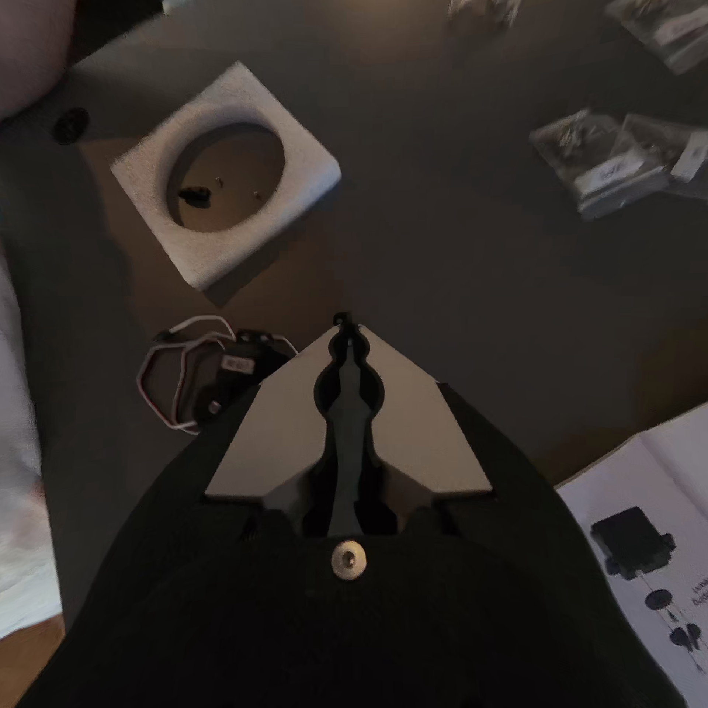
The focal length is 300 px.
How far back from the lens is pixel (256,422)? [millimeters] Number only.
82

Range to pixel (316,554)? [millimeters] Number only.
51

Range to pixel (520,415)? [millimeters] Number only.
148

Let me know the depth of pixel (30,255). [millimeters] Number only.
221

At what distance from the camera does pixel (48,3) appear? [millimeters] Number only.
202

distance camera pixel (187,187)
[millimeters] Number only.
205

